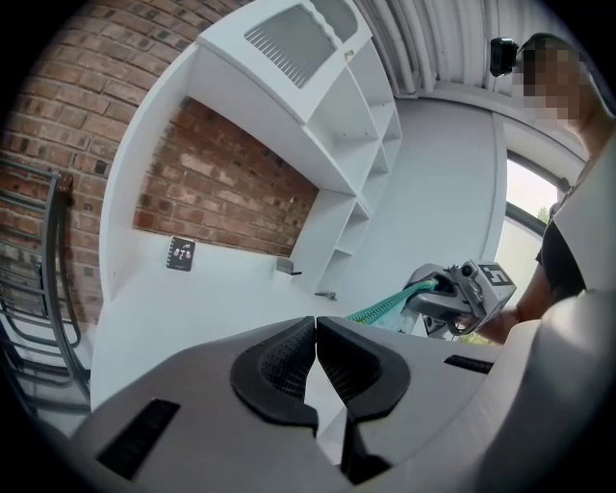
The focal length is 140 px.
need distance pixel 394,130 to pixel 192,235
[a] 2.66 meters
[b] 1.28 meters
b
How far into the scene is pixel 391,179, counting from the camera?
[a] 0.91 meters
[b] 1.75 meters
a
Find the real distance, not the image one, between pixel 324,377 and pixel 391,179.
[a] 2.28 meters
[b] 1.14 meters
b
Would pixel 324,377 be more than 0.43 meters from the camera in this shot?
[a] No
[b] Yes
a
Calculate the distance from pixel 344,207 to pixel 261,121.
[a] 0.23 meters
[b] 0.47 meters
b
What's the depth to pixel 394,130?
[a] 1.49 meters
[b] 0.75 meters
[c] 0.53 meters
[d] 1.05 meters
b
